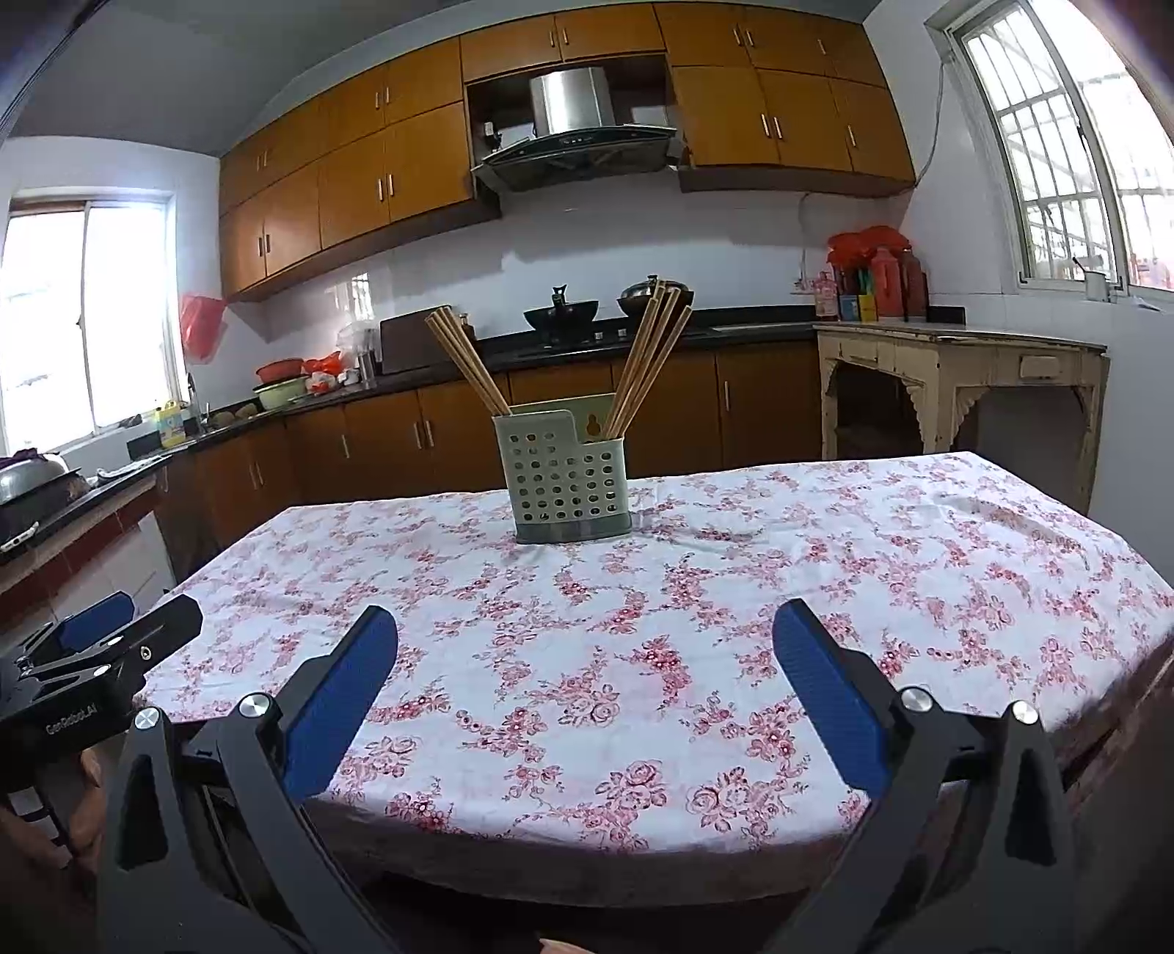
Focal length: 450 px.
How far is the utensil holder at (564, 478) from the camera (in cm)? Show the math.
Physical span ≈ 12.4 cm
Edge pixels: (506, 479), (624, 462)
Apparent span = √((624 − 506)² + (479 − 462)²) = 119 px
Depth = focal length × physical span / apparent span = 450 × 12.4 / 119 = 46.9 cm
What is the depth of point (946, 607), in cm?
26.6
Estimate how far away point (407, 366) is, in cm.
213.8
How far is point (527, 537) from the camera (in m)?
0.492
